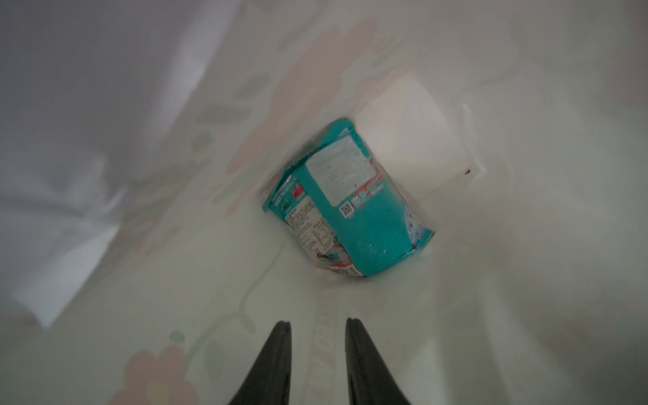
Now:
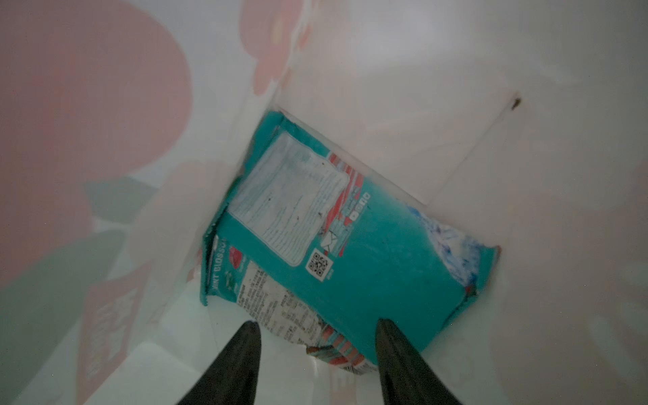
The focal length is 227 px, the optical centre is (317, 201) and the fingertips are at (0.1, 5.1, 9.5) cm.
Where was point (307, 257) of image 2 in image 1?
[342, 203]
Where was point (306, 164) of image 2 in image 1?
[356, 157]
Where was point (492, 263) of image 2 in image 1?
[428, 238]
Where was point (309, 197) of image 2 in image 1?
[352, 175]
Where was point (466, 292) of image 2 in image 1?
[412, 247]
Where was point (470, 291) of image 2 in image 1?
[414, 246]
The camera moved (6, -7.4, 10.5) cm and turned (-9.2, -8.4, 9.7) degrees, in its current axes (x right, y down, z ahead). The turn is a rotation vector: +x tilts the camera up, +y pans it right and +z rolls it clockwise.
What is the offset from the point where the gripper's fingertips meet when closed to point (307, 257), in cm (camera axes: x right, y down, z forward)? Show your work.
Same point in image 1: (342, 203)
Lens distortion: small
With the camera's turn undone = (342, 203) rotated by (9.2, 8.4, -9.7) degrees = (374, 159)
Disparity in y = 159 − 257 = -98 px
Pixels from centre = 159 − 201 = -42 px
Depth = (focal length × move down − pixels from centre × move ahead) ÷ disparity = (227 × (-7.4) − (-42) × 10.5) ÷ (-98) = (-1679.8 − (-441)) ÷ (-98) = -1238.8 ÷ (-98) = 12.6 cm
Right of the camera ≈ -0.5 cm
Down from the camera ≈ 2.9 cm
Offset = (right, down, depth) − fingertips = (-0.5, 2.9, 12.6) − (0.1, 5.1, 9.5) = (-0.6, -2.2, 3.1) cm
Between the fingers? no
